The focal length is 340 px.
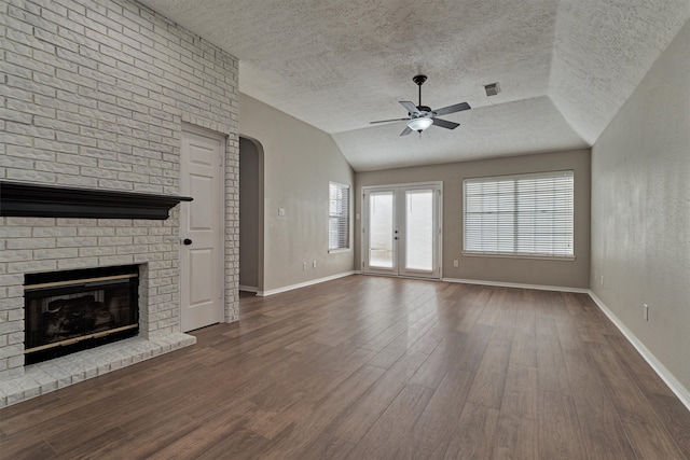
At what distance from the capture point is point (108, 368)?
8.50ft

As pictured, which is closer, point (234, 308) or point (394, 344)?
point (394, 344)

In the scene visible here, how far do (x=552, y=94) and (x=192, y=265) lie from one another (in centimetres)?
522

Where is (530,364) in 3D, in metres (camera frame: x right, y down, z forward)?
(1.53, 1.11, 2.77)

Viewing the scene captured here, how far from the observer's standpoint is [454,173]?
7.04m

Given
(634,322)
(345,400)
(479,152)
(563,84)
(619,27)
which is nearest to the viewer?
(345,400)

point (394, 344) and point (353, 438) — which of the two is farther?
point (394, 344)

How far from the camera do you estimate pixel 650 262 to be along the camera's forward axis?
285 cm

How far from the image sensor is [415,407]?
2098 millimetres

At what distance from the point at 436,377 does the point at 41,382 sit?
275 centimetres

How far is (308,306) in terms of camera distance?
15.4 ft

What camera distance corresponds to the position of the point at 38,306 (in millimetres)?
2584

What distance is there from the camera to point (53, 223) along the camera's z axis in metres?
2.53

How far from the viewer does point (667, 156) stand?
2512mm

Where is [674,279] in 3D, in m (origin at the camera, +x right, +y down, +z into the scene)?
(2.34, 0.35, 2.39)

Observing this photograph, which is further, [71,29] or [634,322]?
[634,322]

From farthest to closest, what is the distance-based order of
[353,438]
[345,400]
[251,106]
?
[251,106] > [345,400] > [353,438]

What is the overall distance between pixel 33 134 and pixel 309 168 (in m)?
4.27

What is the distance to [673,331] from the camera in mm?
2396

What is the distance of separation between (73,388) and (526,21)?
474cm

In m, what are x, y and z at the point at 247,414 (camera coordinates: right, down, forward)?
(-0.59, 1.11, 2.03)

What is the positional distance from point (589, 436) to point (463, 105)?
3.03 metres

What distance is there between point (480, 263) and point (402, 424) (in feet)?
17.8
